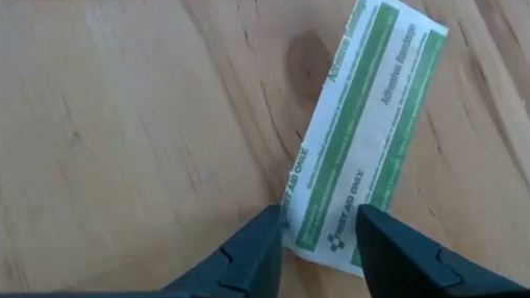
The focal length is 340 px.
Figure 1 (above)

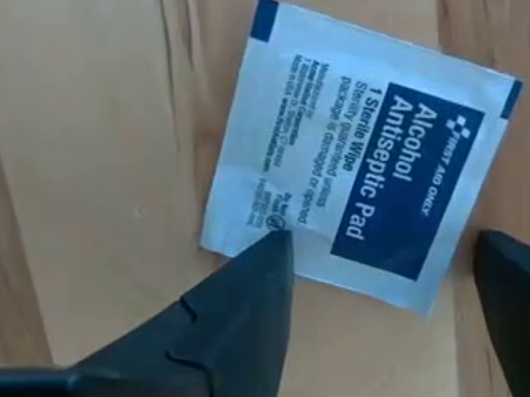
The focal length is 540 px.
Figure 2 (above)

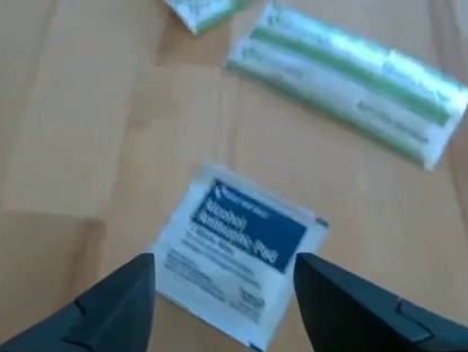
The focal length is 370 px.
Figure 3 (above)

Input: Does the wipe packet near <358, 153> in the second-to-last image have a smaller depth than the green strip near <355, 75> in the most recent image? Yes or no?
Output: Yes
